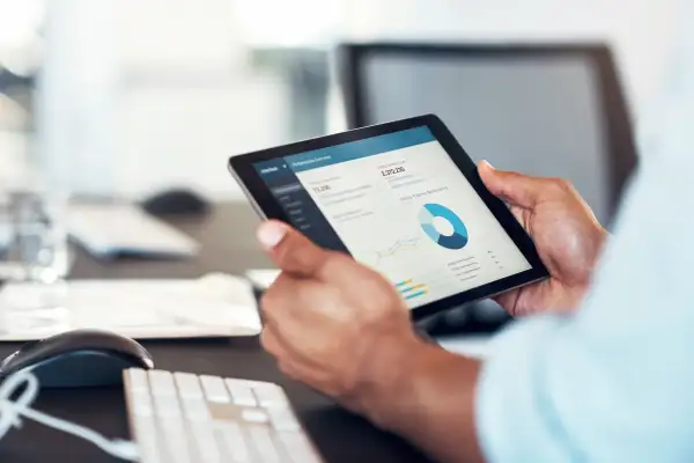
Prompt: The computer mouse seen at x=176, y=203 vs the tablet seen at x=398, y=210: which is larger in real life?
Response: the tablet

Prompt: what is distance of the tablet seen at x=398, y=210 to the camera
[m]
Response: 1.34 meters

Prompt: From the camera, how far is the computer mouse seen at x=176, y=203 in m?
Response: 2.26 meters

